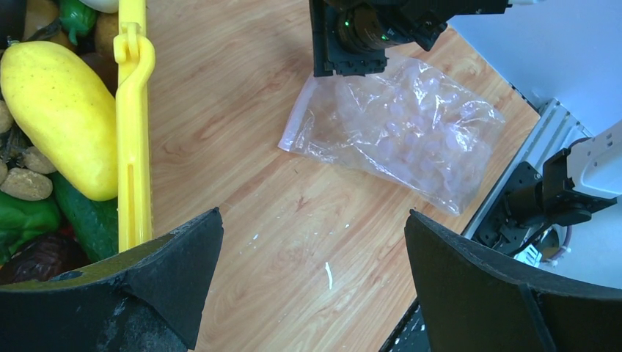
**Question:** Lateral offset, tool tip to the yellow squash @ (56, 110)?
A: left: 16.9cm
B: right: 16.9cm
**Answer:** A

**Question:** What depth would a depth sensor at the camera report for the yellow squash @ (56, 110)?
A: 11.4cm
B: 20.4cm
**Answer:** B

